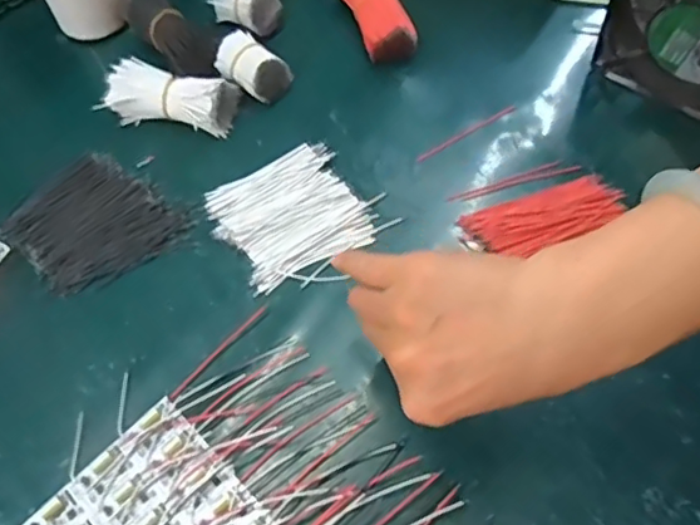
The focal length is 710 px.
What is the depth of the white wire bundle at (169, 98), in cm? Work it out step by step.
Edge pixels: (105, 81), (237, 112)
Actual size ≈ 10.0 cm
Apparent size = √((237 - 105)² + (112 - 81)²) = 136 px
Depth = focal length · actual size / apparent size = 710 · 10.0 / 136 = 52.2 cm
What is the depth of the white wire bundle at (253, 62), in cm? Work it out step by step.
Edge pixels: (219, 43), (285, 94)
Actual size ≈ 6.3 cm
Apparent size = √((285 - 219)² + (94 - 43)²) = 83 px
Depth = focal length · actual size / apparent size = 710 · 6.3 / 83 = 53.9 cm
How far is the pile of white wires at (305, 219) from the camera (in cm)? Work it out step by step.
Edge pixels: (251, 267), (375, 204)
Actual size ≈ 9.4 cm
Apparent size = √((375 - 251)² + (267 - 204)²) = 139 px
Depth = focal length · actual size / apparent size = 710 · 9.4 / 139 = 48.0 cm
